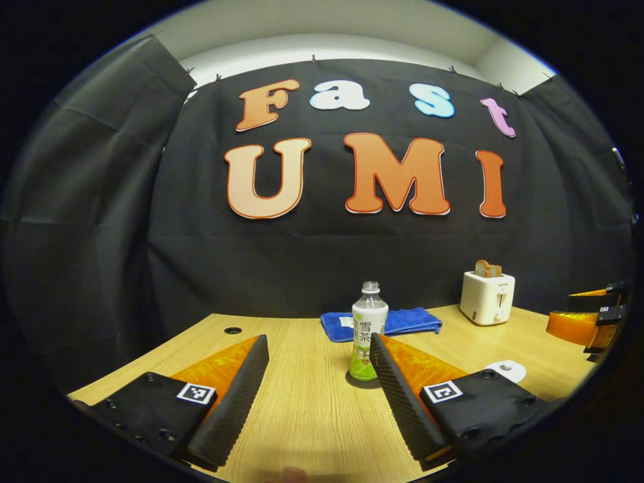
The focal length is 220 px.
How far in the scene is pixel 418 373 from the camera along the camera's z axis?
83 millimetres

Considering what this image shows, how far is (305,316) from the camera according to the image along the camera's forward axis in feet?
2.11

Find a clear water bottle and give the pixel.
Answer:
(369, 332)

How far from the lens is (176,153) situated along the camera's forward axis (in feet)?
2.13

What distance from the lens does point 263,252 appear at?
629 mm

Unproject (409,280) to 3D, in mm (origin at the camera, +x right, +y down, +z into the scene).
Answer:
(281, 141, 636)

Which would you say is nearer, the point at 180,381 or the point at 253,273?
the point at 180,381

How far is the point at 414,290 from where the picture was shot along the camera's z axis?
25.37 inches

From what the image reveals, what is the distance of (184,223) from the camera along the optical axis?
2.054ft

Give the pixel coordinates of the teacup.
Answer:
[508,369]

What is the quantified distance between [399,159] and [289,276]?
1.792ft

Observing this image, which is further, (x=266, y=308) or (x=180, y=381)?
(x=266, y=308)

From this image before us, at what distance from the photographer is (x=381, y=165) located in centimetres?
61.5

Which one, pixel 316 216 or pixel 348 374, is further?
pixel 316 216

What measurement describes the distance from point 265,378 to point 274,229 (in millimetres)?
458

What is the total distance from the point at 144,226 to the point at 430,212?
97.9 centimetres

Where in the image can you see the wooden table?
(303,409)

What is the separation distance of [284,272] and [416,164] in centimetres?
56.9

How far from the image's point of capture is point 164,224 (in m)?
0.62

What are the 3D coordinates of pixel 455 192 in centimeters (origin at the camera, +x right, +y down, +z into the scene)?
(44.6, -18.5, 60.2)
